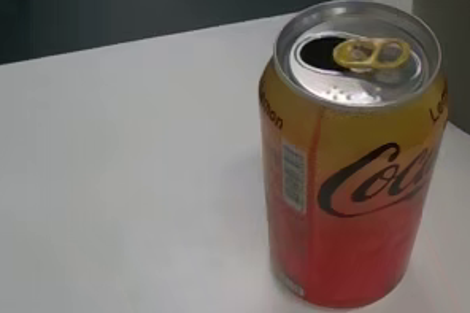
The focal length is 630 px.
Question: Can you tell how far the can is from the camera? Round it.
Answer: 0.20 meters

Question: Set the gripper width for the can: how wide is it? Round it.
Answer: 0.06 meters

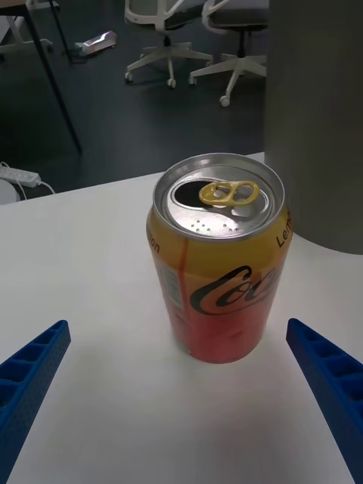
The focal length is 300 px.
Question: Can you tell how far the can is from the camera? Round it.
Answer: 0.11 meters

